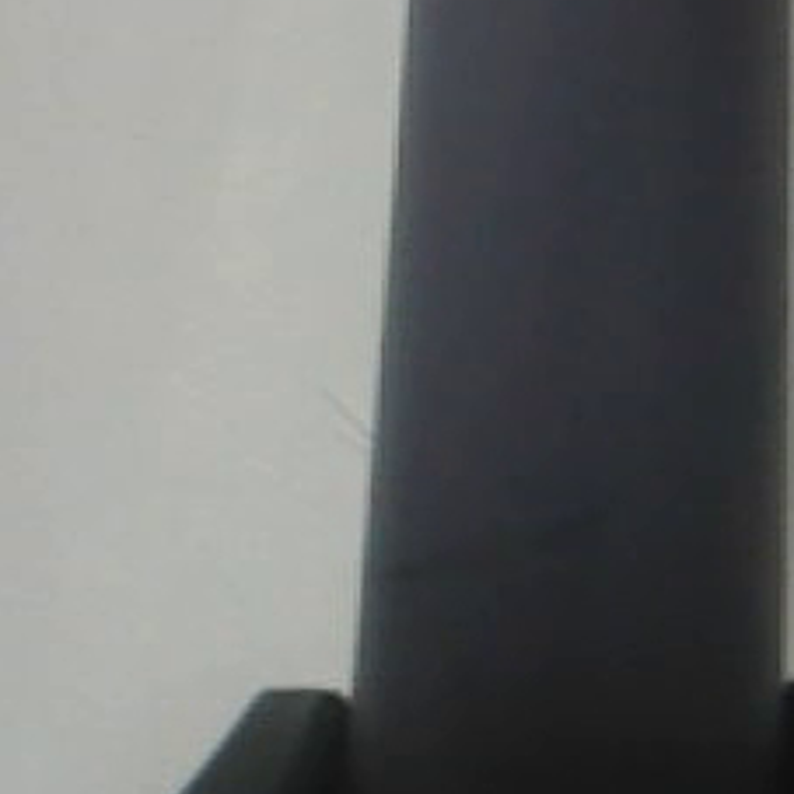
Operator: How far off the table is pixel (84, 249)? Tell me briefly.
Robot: Its height is 0.000 meters.
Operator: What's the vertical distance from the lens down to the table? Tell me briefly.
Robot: It's 0.289 meters up.
